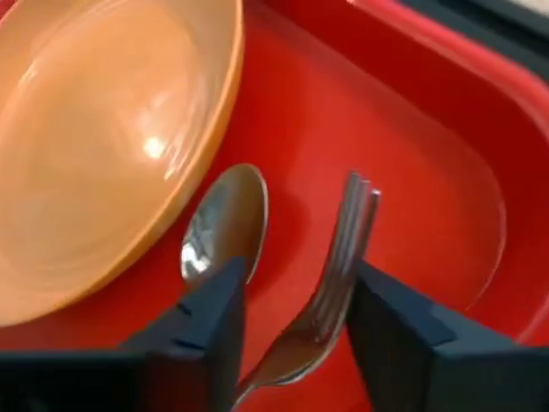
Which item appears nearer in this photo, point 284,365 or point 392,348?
point 392,348

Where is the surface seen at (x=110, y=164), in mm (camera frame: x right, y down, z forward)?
(-96, -24, 213)

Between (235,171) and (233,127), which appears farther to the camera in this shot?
(233,127)

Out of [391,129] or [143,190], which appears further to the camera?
[143,190]

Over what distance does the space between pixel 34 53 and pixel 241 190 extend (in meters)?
0.223

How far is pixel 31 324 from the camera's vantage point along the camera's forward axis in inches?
8.09

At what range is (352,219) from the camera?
3.63 inches

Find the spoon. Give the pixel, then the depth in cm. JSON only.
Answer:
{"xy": [227, 218], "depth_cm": 15.0}

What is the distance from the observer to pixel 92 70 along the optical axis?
0.809 feet

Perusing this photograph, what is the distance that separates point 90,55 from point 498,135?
0.820ft

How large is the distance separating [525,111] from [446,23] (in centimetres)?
4.6

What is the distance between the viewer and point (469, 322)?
0.068 metres

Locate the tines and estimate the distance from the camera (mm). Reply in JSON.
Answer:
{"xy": [318, 309], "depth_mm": 99}

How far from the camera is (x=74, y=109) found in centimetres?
24.3

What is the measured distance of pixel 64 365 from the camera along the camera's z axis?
33 mm

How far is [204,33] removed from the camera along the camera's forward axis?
0.207m

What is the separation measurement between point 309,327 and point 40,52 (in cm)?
28.3

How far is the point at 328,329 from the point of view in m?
0.098

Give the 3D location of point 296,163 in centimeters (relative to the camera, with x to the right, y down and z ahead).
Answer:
(1.0, -1.9, 16.6)
